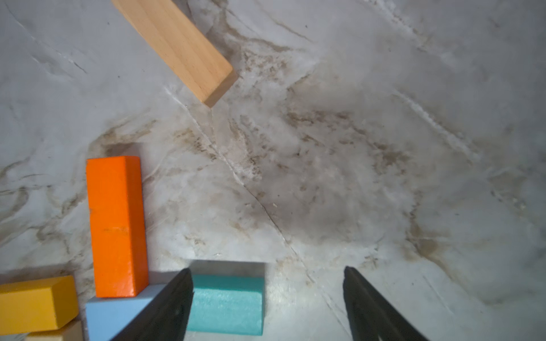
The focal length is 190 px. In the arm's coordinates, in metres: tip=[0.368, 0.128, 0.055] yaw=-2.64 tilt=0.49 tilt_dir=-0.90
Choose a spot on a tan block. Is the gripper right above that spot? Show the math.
Tan block: at (177, 44)
Where the gripper would land: (275, 247)
Error right in the picture: about -0.062 m
Error up in the picture: about 0.125 m
Picture right, in the arm's axes = (cos(yaw), sin(yaw)) = (cos(-2.64), sin(-2.64)) = (-0.877, -0.481)
Picture up, in the arm's axes = (-sin(yaw), cos(yaw)) = (0.481, -0.877)
Move = error right * picture right + error up * picture up = -0.062 * (-0.877, -0.481) + 0.125 * (0.481, -0.877) = (0.114, -0.080) m
Goal = tip + move = (0.368, 0.128) + (0.114, -0.080) = (0.482, 0.048) m
Distance to move = sqrt(0.114^2 + (-0.080)^2) = 0.139 m
Lined up (within 0.02 m)? 0.139 >= 0.02, so no
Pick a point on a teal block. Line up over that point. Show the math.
Teal block: at (228, 304)
Where the gripper would land: (275, 247)
Error right in the picture: about -0.029 m
Error up in the picture: about -0.031 m
Picture right, in the arm's axes = (cos(yaw), sin(yaw)) = (cos(-2.64), sin(-2.64)) = (-0.877, -0.481)
Picture up, in the arm's axes = (-sin(yaw), cos(yaw)) = (0.481, -0.877)
Move = error right * picture right + error up * picture up = -0.029 * (-0.877, -0.481) + (-0.031) * (0.481, -0.877) = (0.011, 0.041) m
Goal = tip + move = (0.368, 0.128) + (0.011, 0.041) = (0.379, 0.169) m
Distance to move = sqrt(0.011^2 + 0.041^2) = 0.042 m
Already lined up (within 0.02 m)? 0.042 >= 0.02, so no
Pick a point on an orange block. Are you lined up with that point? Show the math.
Orange block: at (117, 228)
Where the gripper would land: (275, 247)
Error right in the picture: about -0.104 m
Error up in the picture: about 0.014 m
Picture right, in the arm's axes = (cos(yaw), sin(yaw)) = (cos(-2.64), sin(-2.64)) = (-0.877, -0.481)
Picture up, in the arm's axes = (-sin(yaw), cos(yaw)) = (0.481, -0.877)
Move = error right * picture right + error up * picture up = -0.104 * (-0.877, -0.481) + 0.014 * (0.481, -0.877) = (0.098, 0.038) m
Goal = tip + move = (0.368, 0.128) + (0.098, 0.038) = (0.466, 0.166) m
Distance to move = sqrt(0.098^2 + 0.038^2) = 0.105 m
Lined up (within 0.02 m)? 0.105 >= 0.02, so no
